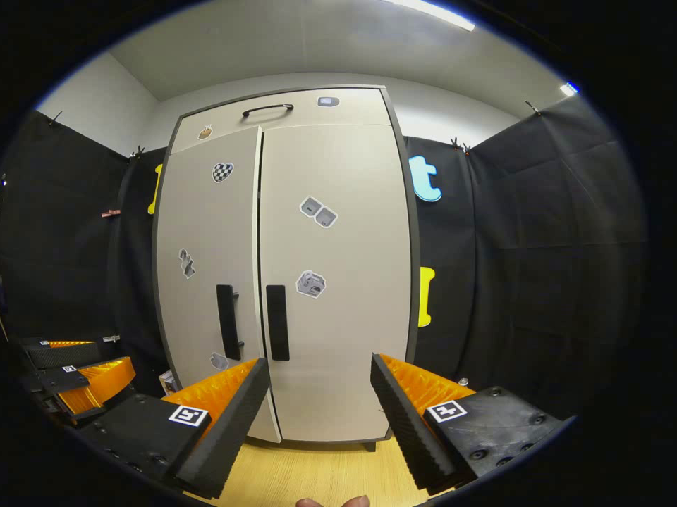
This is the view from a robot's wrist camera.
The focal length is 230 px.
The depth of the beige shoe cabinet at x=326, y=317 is 13 inches.
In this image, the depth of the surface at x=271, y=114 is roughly 15 inches.
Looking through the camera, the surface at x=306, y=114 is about 15 inches away.
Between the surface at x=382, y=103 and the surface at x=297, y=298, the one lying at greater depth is the surface at x=382, y=103.
